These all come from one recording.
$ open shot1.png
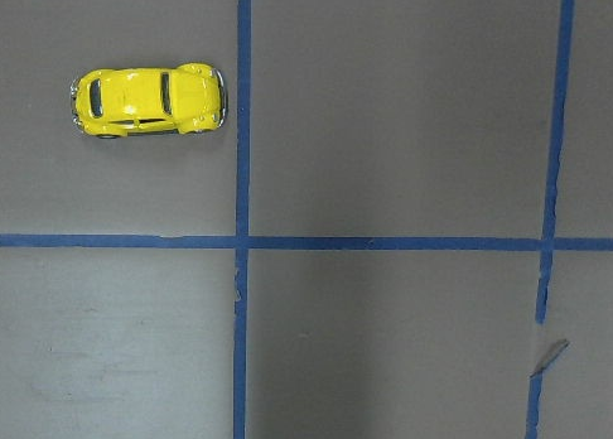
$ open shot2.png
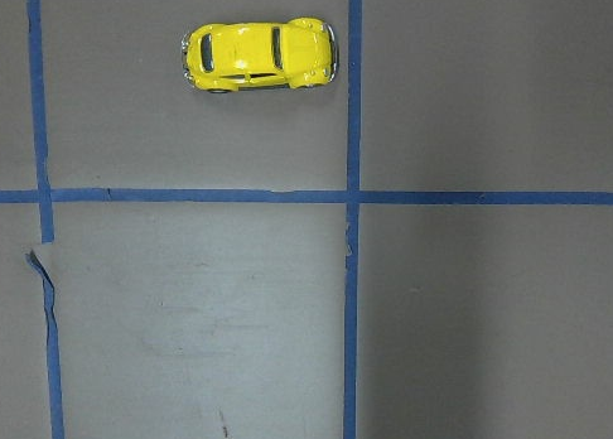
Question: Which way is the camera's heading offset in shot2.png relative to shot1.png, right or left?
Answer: left

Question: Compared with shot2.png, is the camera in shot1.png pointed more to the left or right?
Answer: right

